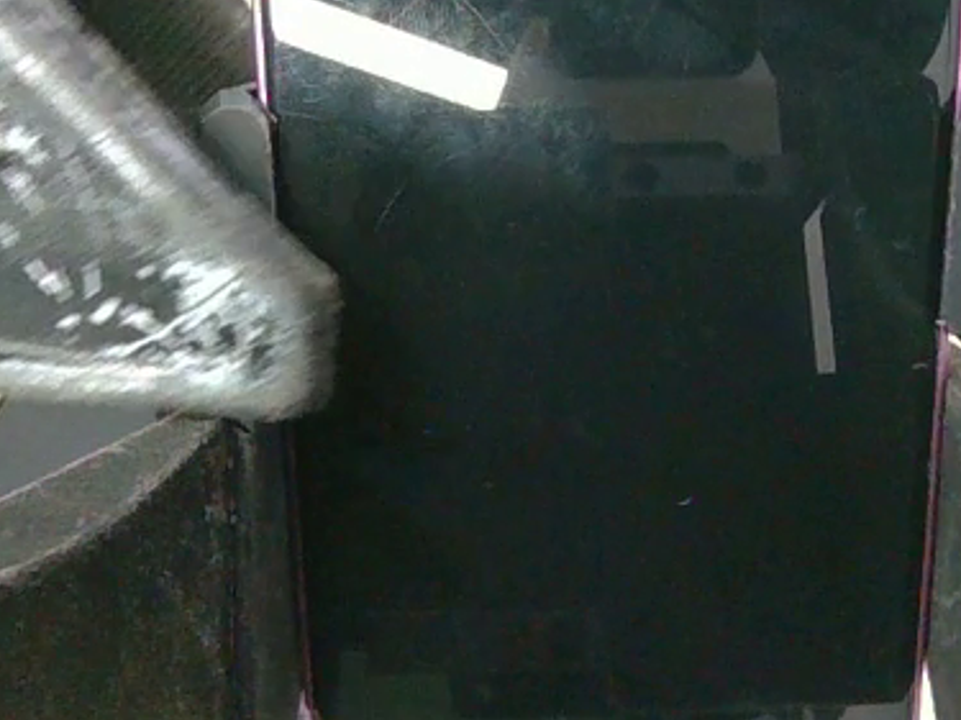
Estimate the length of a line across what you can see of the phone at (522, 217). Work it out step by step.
True size ≈ 6.6 cm
Opposite edges: (285, 217), (944, 217)
Size in the image = 944 - 285 = 659 px
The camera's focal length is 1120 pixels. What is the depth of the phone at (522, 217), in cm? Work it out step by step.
Depth = focal length · true size / size in the image = 1120 · 6.6 / 659 = 11.2 cm
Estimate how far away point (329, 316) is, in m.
0.11
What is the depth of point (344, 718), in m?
0.12
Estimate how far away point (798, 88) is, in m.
0.11
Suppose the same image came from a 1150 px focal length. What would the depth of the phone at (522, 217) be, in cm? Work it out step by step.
Depth = focal length · true size / size in the image = 1150 · 6.6 / 659 = 11.5 cm
